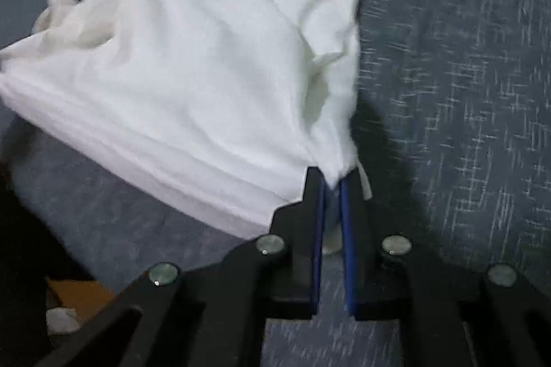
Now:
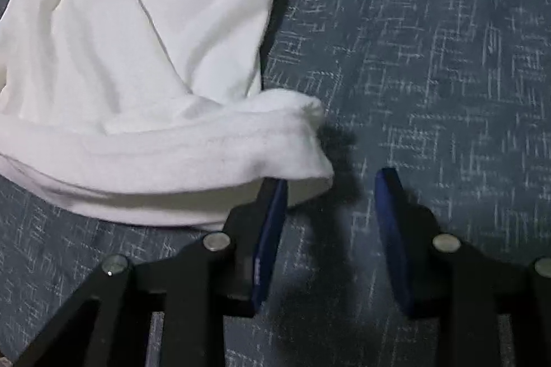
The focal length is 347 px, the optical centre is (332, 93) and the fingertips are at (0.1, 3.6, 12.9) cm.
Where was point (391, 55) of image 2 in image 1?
[451, 12]
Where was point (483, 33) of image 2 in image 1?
out of view
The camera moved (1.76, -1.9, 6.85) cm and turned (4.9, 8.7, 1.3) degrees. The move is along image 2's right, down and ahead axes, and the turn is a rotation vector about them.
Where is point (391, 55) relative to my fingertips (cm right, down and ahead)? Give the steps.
Match in image 1: (451, 12)
Lens distortion: too large to triangulate
Depth ~ 17.9 cm
Right of the camera = (x - centre x) * depth / focal length = (391 - 332) * 17.9 / 347 = 3.0 cm
Down from the camera = (y - centre y) * depth / focal length = (55 - 93) * 17.9 / 347 = -2.0 cm
From the fingertips = (right, down, depth) - fingertips = (3.0, -2.0, 17.9) - (0.1, 3.6, 12.9) = (2.9, -5.6, 5.0) cm
Would closing now pinch that exact spot? no
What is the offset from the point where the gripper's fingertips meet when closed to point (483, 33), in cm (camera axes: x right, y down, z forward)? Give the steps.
Match in image 1: out of view, so can't triangulate
Depth ~ 17.7 cm
Right of the camera ~ 8.4 cm
Down from the camera ~ -3.3 cm
From the fingertips = (right, down, depth) - fingertips = (8.4, -3.3, 17.7) - (0.1, 3.6, 12.9) = (8.3, -6.9, 4.8) cm
Would closing now pinch that exact spot? no
